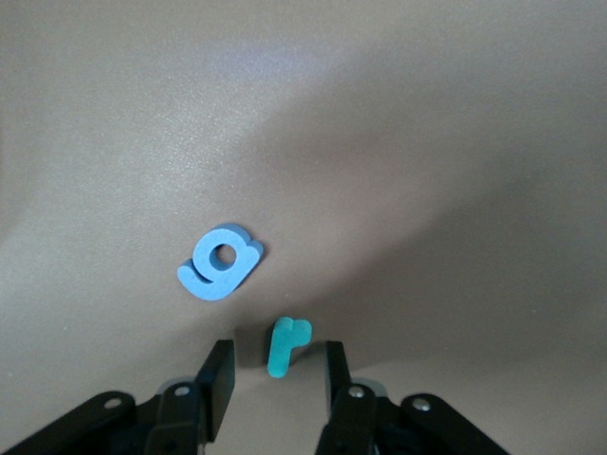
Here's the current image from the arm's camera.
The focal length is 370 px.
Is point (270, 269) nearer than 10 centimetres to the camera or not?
nope

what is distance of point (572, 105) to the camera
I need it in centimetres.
13.8 centimetres

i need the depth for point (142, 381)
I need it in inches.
6.8 inches

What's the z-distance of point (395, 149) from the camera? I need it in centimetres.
14.5 centimetres

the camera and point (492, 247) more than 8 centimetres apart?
yep

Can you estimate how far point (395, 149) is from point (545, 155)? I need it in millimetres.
59 millimetres

